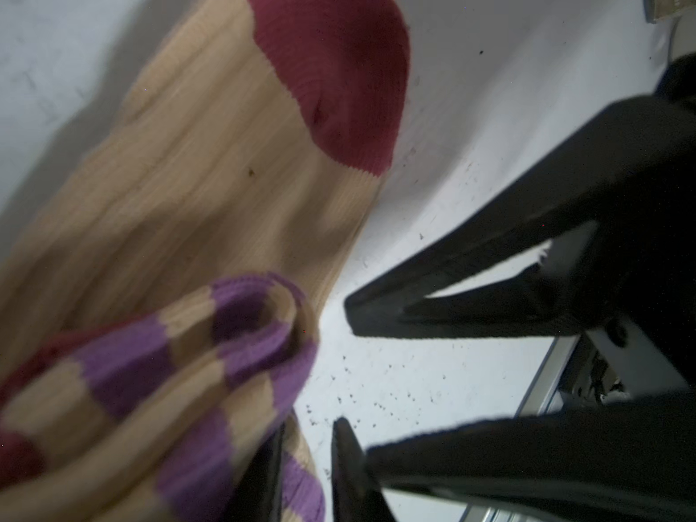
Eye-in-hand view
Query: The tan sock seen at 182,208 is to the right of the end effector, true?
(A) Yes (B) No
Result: (B) No
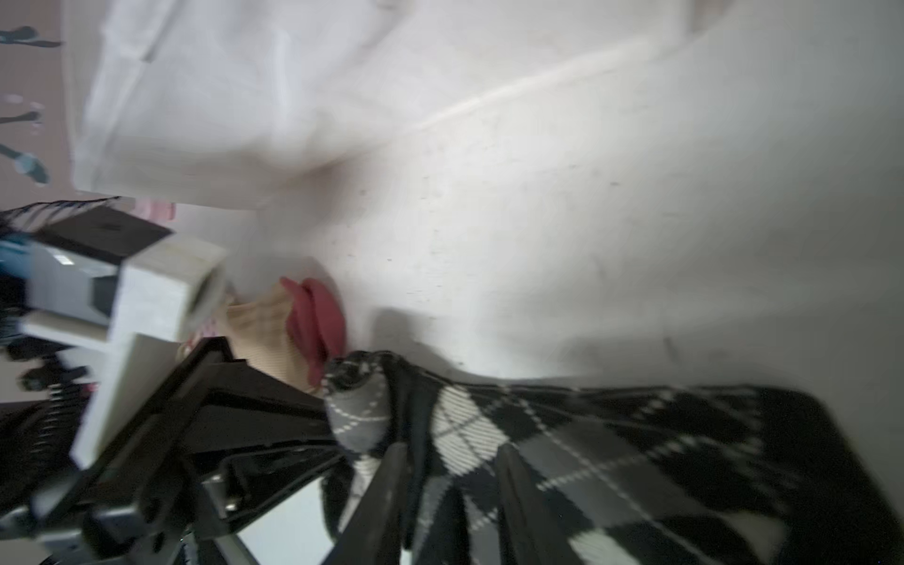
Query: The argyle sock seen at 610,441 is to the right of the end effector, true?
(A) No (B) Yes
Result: (B) Yes
